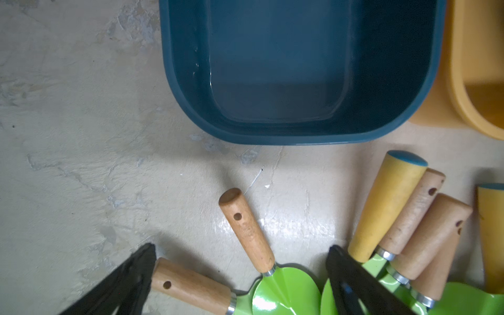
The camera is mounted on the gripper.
The way the green shovel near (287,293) must go, vertically in the frame, to land at the dark blue bin near (282,72) is up.
Relative to the gripper, the dark blue bin near (282,72) is on the right.
